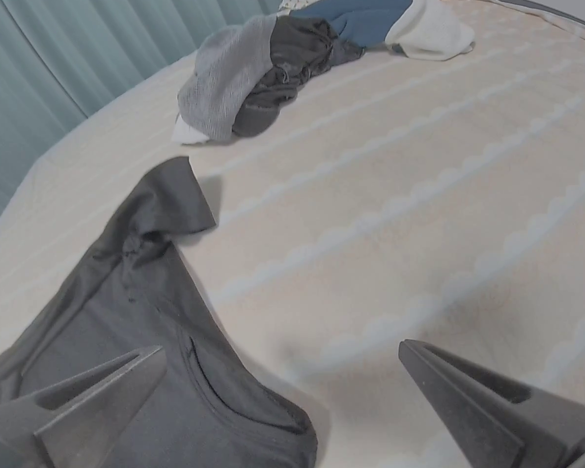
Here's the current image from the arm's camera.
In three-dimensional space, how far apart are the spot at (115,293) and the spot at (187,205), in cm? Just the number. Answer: 12.1
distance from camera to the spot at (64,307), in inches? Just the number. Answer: 9.1
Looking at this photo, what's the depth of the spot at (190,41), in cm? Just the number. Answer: 109.0
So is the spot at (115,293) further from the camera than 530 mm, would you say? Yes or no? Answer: no
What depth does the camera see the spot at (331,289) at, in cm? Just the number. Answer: 17.5
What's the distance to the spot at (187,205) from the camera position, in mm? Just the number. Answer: 229
